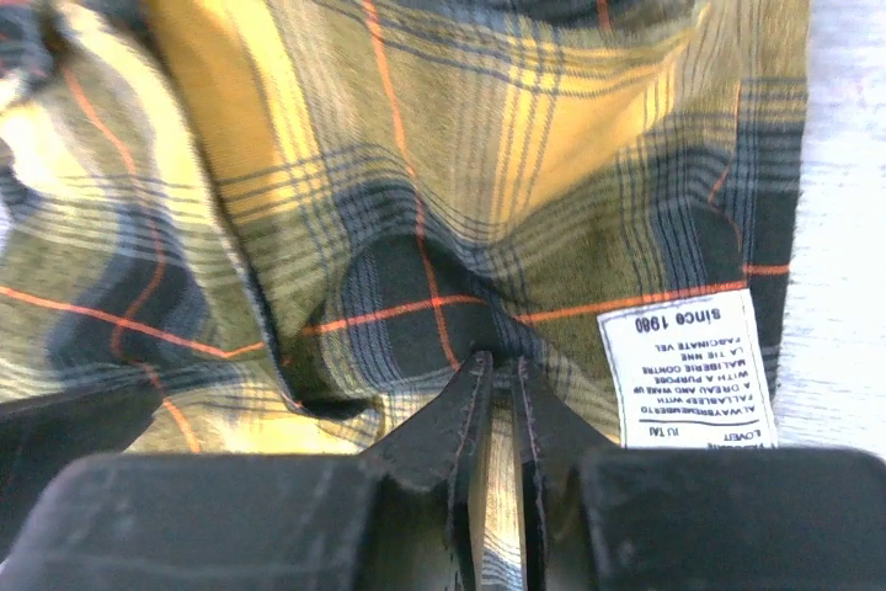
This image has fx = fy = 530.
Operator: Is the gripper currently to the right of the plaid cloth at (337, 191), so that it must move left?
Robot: Yes
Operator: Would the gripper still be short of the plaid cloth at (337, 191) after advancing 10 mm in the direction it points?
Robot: Yes
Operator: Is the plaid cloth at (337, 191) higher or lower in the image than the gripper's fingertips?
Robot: Higher
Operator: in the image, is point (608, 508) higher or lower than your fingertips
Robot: Lower
